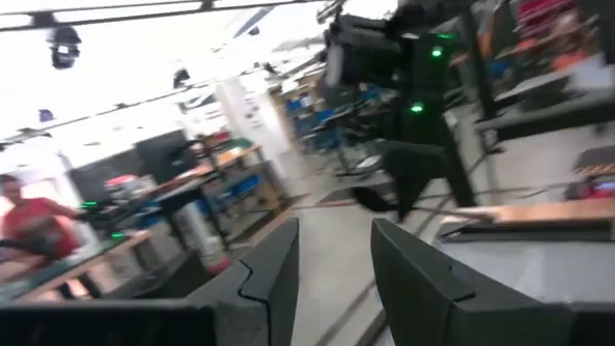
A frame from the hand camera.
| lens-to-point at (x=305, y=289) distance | 2.65 meters |
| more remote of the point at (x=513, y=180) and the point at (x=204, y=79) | the point at (x=204, y=79) |
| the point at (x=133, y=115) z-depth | 4.58 meters |
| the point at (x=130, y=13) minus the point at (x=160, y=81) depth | -1.92 meters |
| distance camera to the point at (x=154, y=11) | 2.99 meters |
